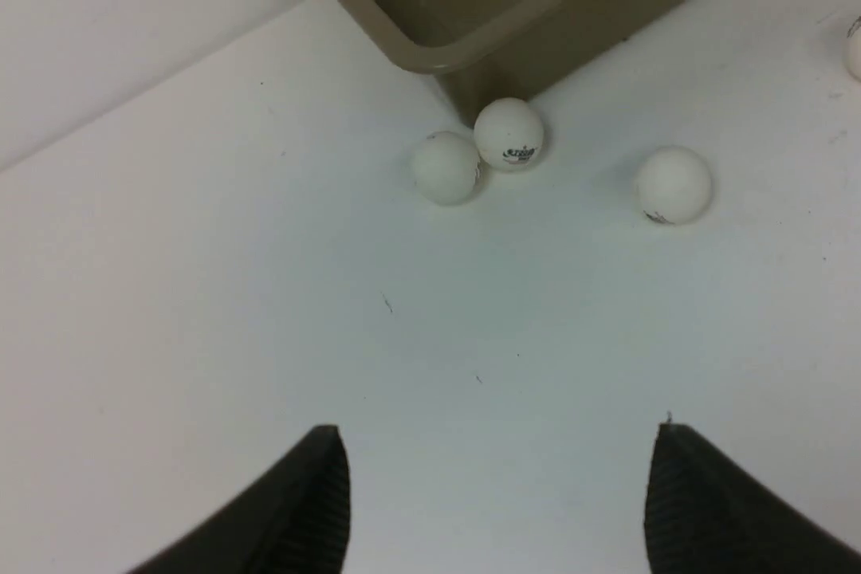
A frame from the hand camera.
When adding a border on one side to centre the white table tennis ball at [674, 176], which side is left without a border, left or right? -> left
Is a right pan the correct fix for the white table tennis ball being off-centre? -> yes
